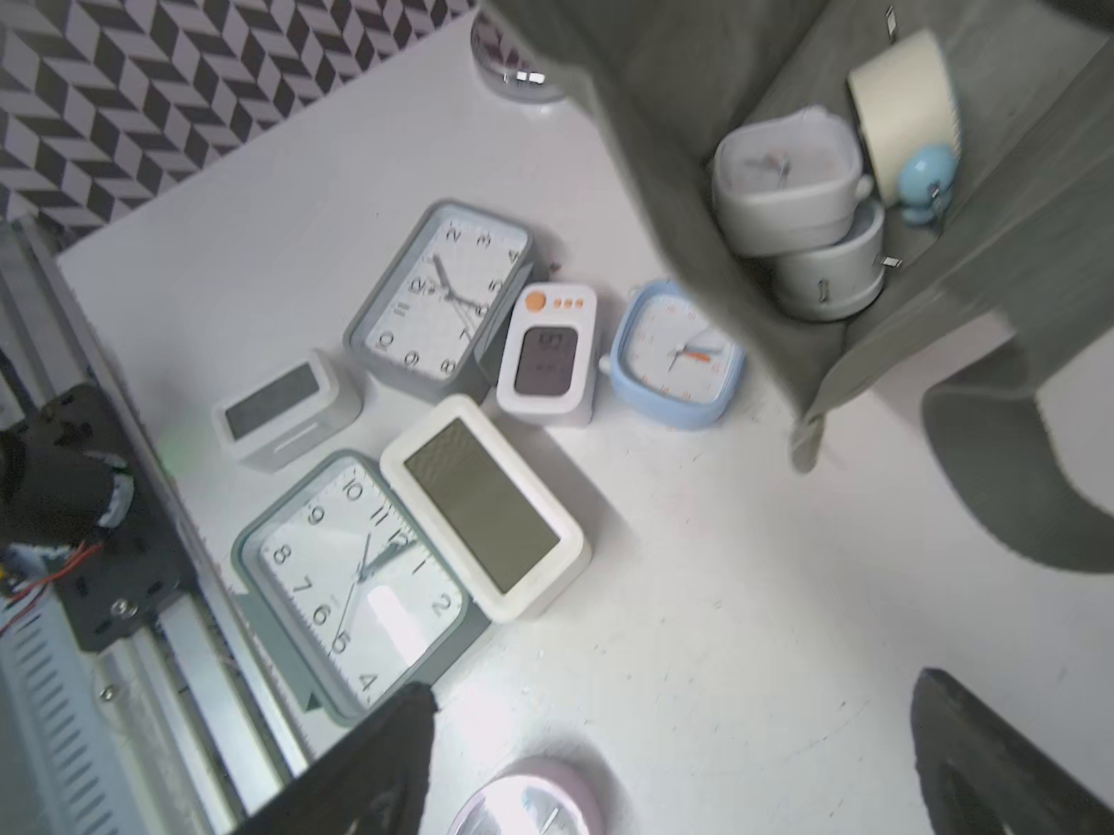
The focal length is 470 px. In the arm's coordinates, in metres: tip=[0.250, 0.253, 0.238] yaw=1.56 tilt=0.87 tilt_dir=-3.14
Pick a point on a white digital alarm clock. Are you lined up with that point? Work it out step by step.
White digital alarm clock: pixel (284, 415)
Where the gripper would land, going straight down: (634, 666)
Offset right in the picture: about -0.252 m
Offset up in the picture: about 0.150 m
Picture right, in the arm's axes = (cos(yaw), sin(yaw)) = (cos(1.56), sin(1.56)) = (0.011, 1.000)
Picture up, in the arm's axes = (-sin(yaw), cos(yaw)) = (-1.000, 0.011)
Move = offset right * picture right + offset up * picture up = -0.252 * (0.011, 1.000) + 0.150 * (-1.000, 0.011) = (-0.153, -0.250) m
Target = tip + move = (0.250, 0.253) + (-0.153, -0.250) = (0.097, 0.003) m
Distance to move = sqrt((-0.153)^2 + (-0.250)^2) = 0.293 m
Lined up (within 0.02 m)? 0.293 >= 0.02, so no
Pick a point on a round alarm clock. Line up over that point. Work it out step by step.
Round alarm clock: pixel (676, 363)
Where the gripper would land, going straight down: (634, 666)
Offset right in the picture: about 0.032 m
Offset up in the picture: about 0.195 m
Picture right, in the arm's axes = (cos(yaw), sin(yaw)) = (cos(1.56), sin(1.56)) = (0.011, 1.000)
Picture up, in the arm's axes = (-sin(yaw), cos(yaw)) = (-1.000, 0.011)
Move = offset right * picture right + offset up * picture up = 0.032 * (0.011, 1.000) + 0.195 * (-1.000, 0.011) = (-0.195, 0.034) m
Target = tip + move = (0.250, 0.253) + (-0.195, 0.034) = (0.055, 0.287) m
Distance to move = sqrt((-0.195)^2 + 0.034^2) = 0.198 m
Lined up before the move (within 0.02 m)? 0.198 >= 0.02, so no
